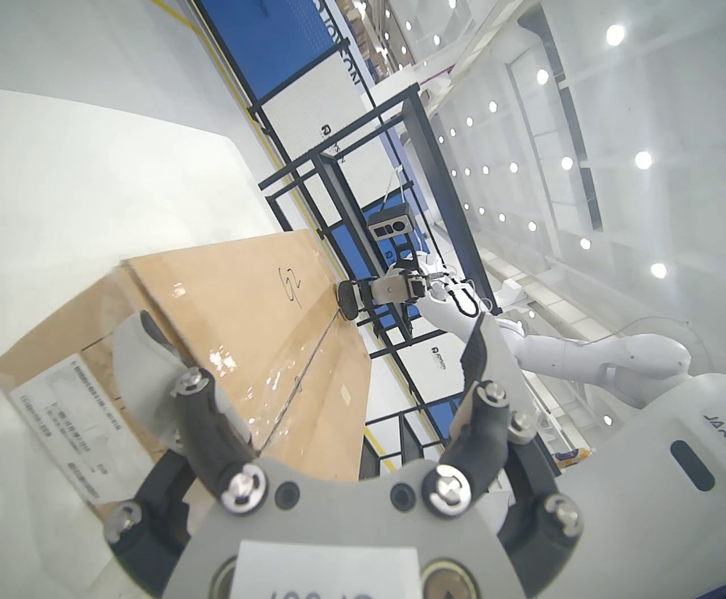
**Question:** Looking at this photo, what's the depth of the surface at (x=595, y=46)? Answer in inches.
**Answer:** 117.1 in, roughly.

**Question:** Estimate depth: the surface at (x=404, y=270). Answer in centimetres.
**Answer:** Approximately 38.9 cm.

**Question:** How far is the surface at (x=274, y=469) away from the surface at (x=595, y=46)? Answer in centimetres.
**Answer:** approx 542.1 cm

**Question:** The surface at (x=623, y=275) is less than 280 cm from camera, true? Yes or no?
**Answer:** no

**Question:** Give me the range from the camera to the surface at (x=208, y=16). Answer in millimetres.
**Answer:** I'd say 2322 mm.

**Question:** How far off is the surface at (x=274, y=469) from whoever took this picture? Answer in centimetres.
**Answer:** 6.1 cm from the camera.

